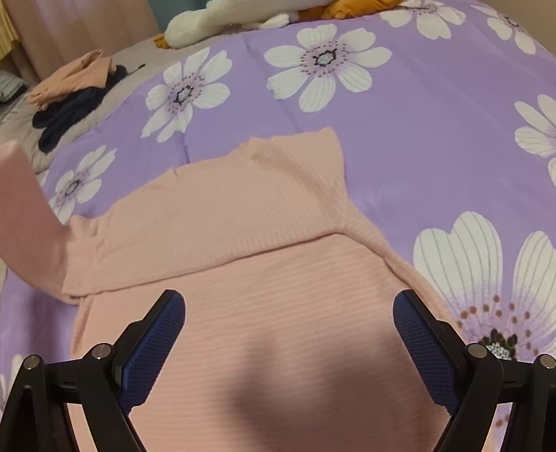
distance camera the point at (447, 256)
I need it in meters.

0.205 m

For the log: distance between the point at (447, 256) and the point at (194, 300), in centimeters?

22.6 cm

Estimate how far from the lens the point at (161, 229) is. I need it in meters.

0.320 m

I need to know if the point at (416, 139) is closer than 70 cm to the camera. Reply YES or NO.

YES

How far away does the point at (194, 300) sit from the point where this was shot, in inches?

9.7 in

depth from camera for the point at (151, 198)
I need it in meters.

0.366 m

